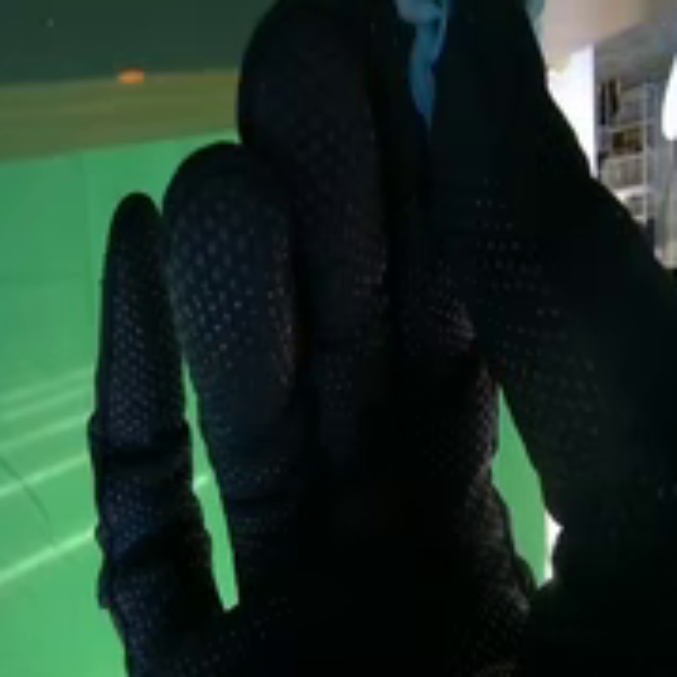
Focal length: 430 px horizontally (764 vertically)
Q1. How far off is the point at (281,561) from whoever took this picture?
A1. The camera is 89 millimetres from the point at (281,561).

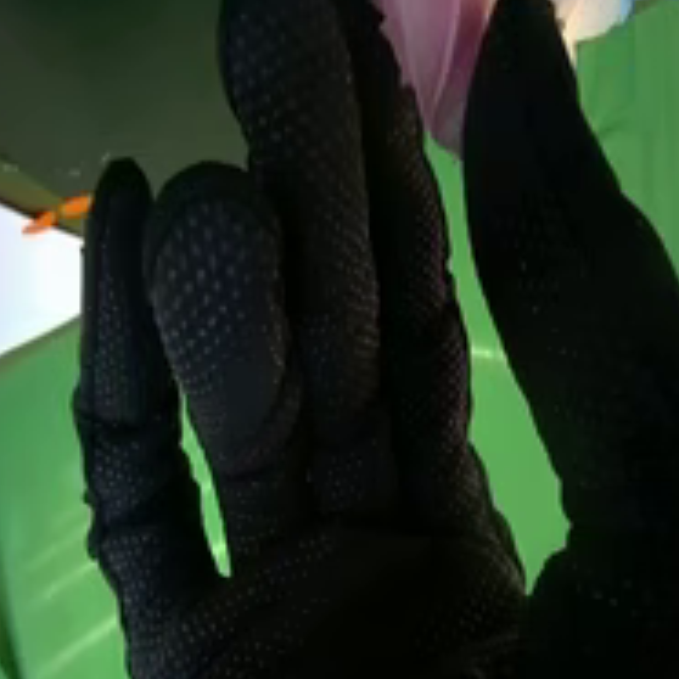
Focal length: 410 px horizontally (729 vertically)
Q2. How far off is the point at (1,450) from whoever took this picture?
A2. The camera is 738 millimetres from the point at (1,450).

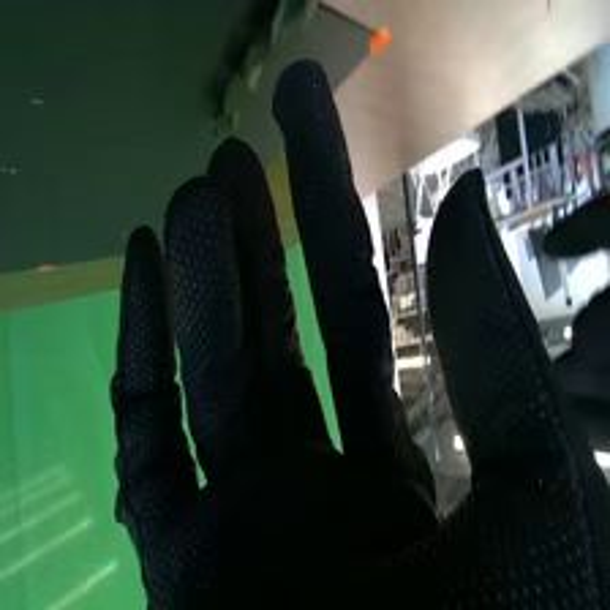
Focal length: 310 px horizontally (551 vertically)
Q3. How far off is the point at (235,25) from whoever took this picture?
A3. The camera is 182 millimetres from the point at (235,25).

